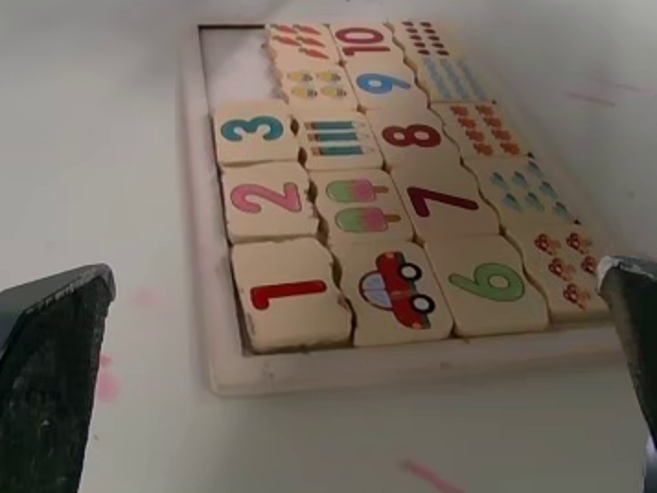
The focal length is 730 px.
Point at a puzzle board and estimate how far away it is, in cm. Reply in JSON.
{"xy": [424, 247], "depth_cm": 21.5}
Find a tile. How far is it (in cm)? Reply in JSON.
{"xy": [494, 298], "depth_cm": 20.0}
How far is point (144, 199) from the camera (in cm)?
22.7
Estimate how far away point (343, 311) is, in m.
0.190
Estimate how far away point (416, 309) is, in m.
0.194
